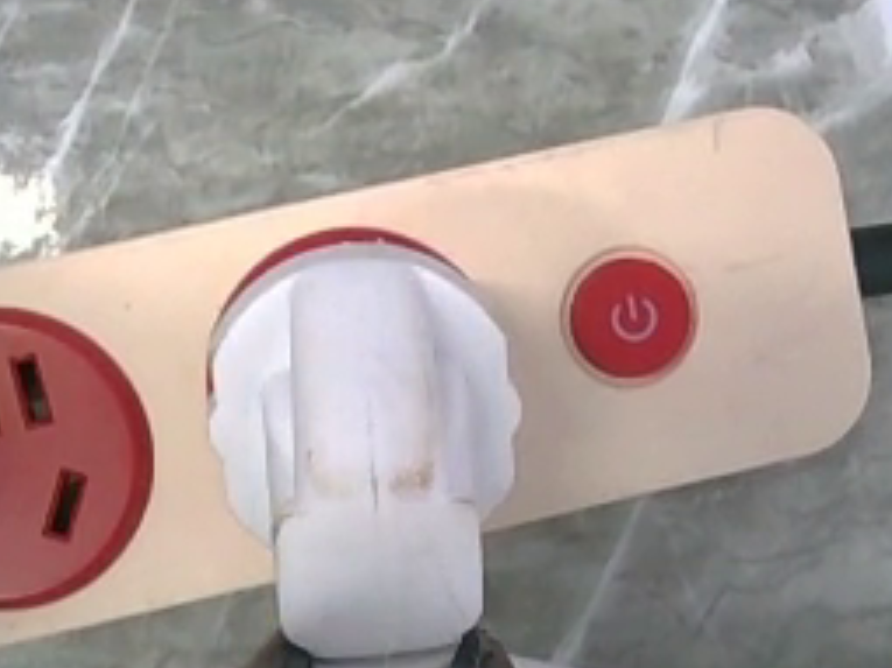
> Which direction, right or left, would the red power button at pixel (627, 302) need to go to end up on the other side of the white plug as seen by the camera?
left
> If the white plug were moved slightly rightward in the frame, would it get farther from the red power button at pixel (627, 302) in the image?
no
> Which edge of the photo, left or right, is the beige power strip nearer to?
right
> Of right or left, which half of the picture lacks the beige power strip?
left
